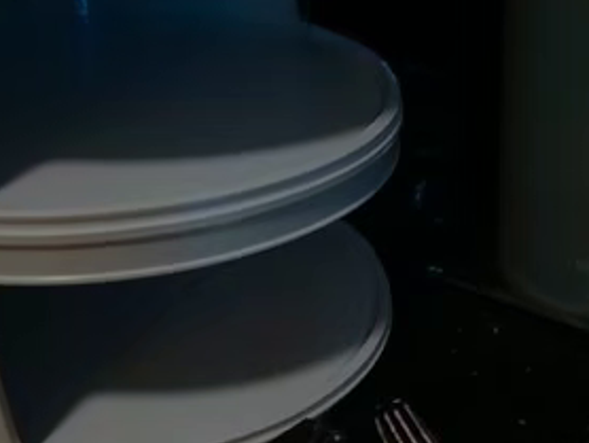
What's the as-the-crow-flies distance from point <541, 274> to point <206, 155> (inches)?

7.3 in

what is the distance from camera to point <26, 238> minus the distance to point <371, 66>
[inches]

-4.5 in

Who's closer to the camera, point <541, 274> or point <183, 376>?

point <183, 376>

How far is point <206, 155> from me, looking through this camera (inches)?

11.7 in

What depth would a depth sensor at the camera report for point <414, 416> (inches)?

13.7 in

